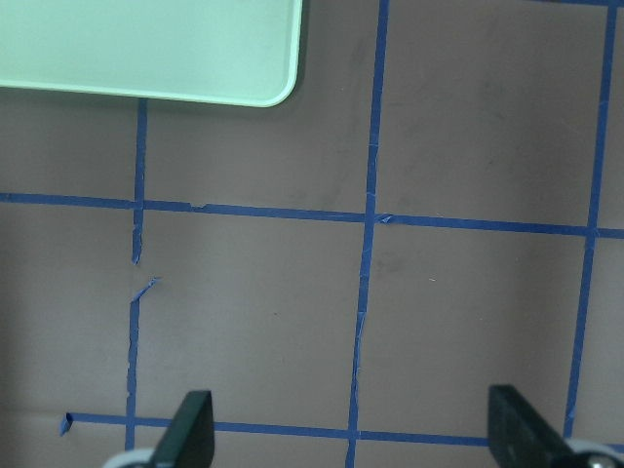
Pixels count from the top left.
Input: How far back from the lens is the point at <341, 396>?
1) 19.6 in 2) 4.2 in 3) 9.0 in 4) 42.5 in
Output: 1)
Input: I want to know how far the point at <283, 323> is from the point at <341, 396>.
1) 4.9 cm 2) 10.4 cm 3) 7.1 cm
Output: 2)
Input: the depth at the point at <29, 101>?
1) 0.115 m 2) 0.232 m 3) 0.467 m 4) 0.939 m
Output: 3)
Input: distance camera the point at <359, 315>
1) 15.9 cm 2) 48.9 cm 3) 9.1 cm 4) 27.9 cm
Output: 2)
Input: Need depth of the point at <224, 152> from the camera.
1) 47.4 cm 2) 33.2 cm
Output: 1)
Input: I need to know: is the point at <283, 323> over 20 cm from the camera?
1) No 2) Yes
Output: 2)
